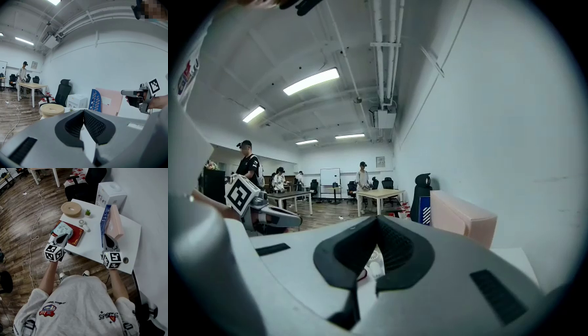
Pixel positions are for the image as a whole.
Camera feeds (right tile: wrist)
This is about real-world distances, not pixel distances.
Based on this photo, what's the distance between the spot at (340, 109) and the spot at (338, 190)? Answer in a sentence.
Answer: The distance from the spot at (340, 109) to the spot at (338, 190) is 4.14 m.
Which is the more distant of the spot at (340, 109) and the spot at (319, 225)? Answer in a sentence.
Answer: From the camera's viewpoint, the farther of the spot at (340, 109) and the spot at (319, 225) is the spot at (340, 109).
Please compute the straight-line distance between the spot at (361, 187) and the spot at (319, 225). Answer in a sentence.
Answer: From the spot at (361, 187) to the spot at (319, 225) it is 1.66 m.
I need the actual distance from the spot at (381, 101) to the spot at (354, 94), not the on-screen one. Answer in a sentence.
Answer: The spot at (381, 101) and the spot at (354, 94) sit about 1.02 m from each other.
